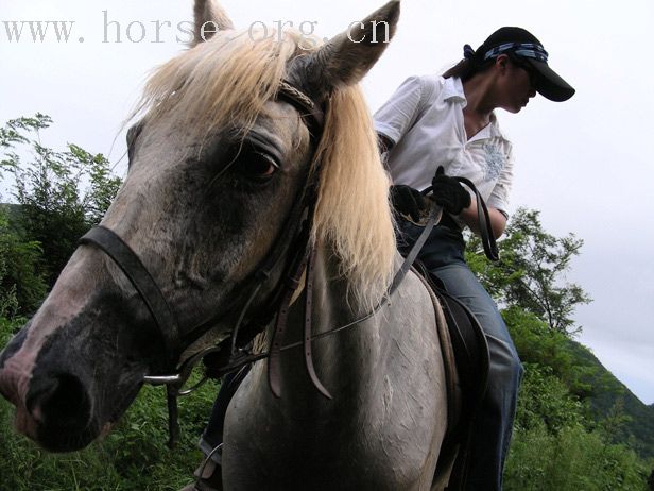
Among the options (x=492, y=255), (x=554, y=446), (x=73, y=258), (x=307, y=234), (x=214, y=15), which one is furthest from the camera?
(x=554, y=446)

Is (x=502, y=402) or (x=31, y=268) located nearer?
(x=502, y=402)

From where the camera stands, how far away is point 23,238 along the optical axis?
992 centimetres

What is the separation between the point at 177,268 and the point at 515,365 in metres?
1.78

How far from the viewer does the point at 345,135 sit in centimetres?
200

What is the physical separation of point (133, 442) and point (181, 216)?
3.96 metres

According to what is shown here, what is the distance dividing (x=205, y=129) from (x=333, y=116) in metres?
0.51

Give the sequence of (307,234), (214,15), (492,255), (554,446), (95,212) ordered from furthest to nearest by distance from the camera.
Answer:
(95,212), (554,446), (492,255), (214,15), (307,234)

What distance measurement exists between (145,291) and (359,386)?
0.97 meters

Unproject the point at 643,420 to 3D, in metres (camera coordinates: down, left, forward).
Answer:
(9.44, -17.12, 32.62)

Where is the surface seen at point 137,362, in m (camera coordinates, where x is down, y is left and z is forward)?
(0.30, 0.49, 1.56)

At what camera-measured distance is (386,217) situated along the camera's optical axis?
2.13 meters

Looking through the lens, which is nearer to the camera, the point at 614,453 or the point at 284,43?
the point at 284,43

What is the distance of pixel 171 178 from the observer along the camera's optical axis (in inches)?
61.8

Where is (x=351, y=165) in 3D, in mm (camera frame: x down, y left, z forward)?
(-264, -82, 1987)

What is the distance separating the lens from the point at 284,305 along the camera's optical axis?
1925 millimetres

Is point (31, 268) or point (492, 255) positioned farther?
point (31, 268)

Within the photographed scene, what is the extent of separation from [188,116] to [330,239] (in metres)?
0.63

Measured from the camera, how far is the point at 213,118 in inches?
66.3

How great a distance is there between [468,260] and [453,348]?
8603 millimetres

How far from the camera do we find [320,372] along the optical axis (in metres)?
2.12

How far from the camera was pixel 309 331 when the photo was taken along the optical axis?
6.59 feet

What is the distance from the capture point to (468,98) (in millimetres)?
3471
